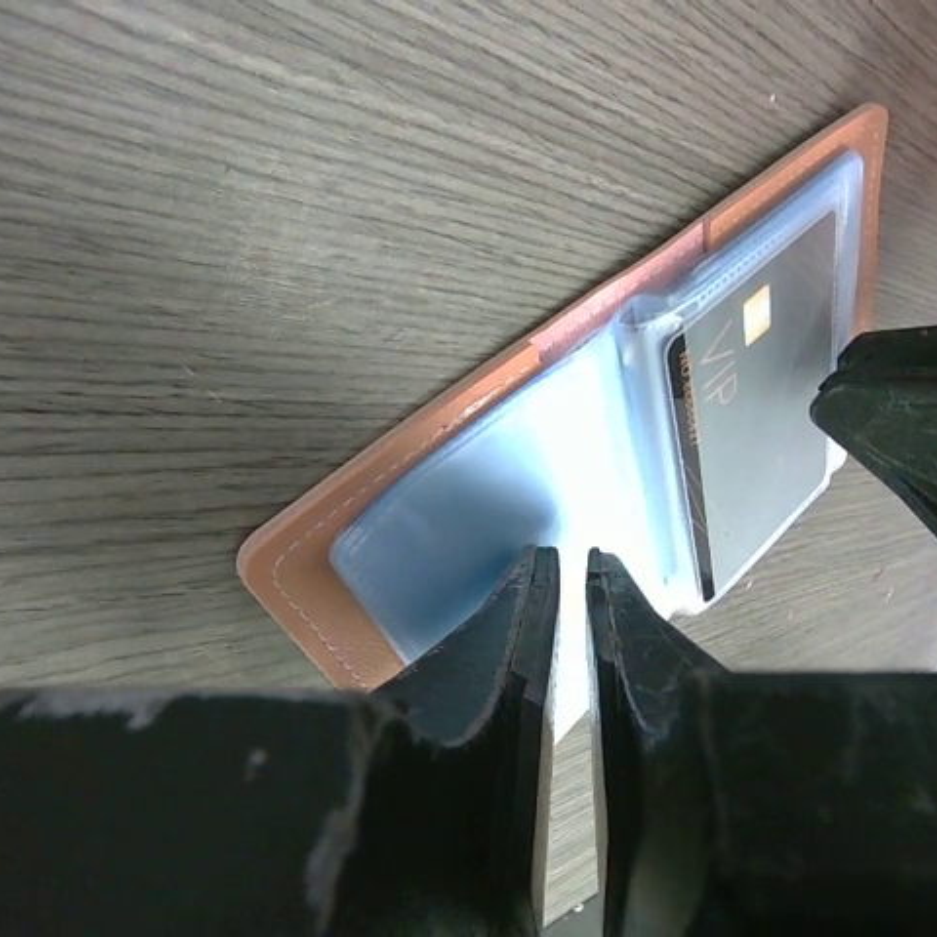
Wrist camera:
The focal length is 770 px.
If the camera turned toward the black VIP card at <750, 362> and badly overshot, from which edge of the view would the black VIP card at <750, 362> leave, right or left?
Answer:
left
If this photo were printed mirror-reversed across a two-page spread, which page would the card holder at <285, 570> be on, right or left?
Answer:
right
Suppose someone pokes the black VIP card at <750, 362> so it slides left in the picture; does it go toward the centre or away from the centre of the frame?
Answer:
toward the centre
